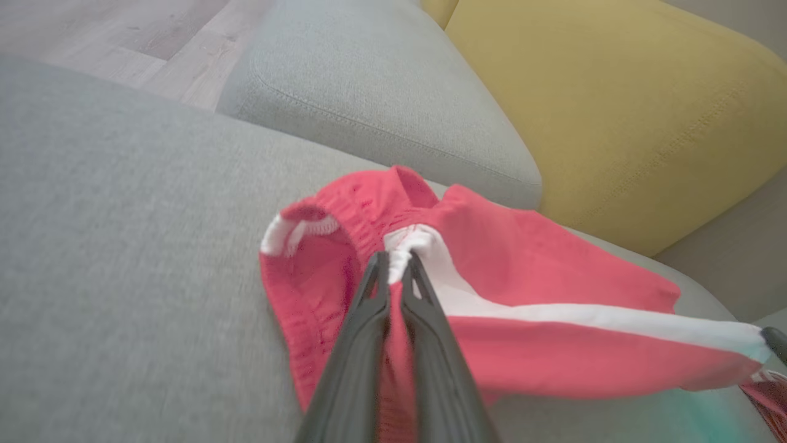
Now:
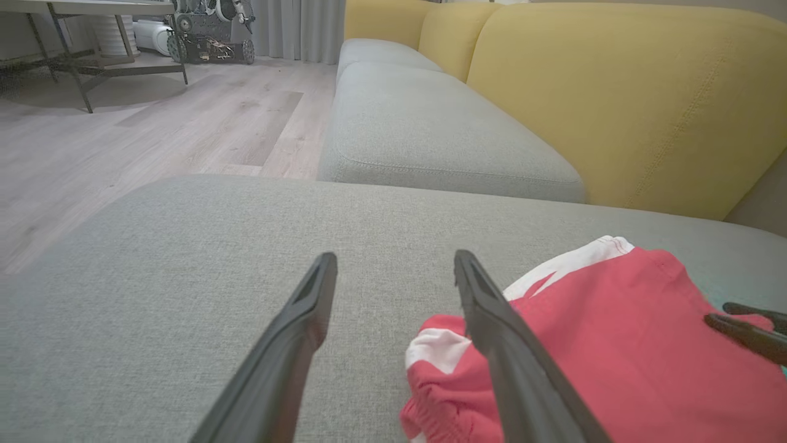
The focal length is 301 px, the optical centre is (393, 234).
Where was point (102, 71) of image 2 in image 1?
out of view
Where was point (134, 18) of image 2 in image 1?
out of view
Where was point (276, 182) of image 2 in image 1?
[107, 94]
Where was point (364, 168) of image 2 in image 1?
[286, 103]
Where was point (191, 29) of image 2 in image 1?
out of view
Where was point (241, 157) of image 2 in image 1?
[140, 41]
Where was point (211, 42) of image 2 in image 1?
out of view
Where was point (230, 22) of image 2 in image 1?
out of view
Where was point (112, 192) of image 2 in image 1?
out of view
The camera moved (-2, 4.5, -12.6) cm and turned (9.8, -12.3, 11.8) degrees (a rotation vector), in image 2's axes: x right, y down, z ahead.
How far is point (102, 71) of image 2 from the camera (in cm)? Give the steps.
Match in image 1: out of view, so can't triangulate
Depth ~ 157.4 cm
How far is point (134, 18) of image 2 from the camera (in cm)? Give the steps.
Match in image 1: out of view, so can't triangulate
Depth ~ 243.1 cm
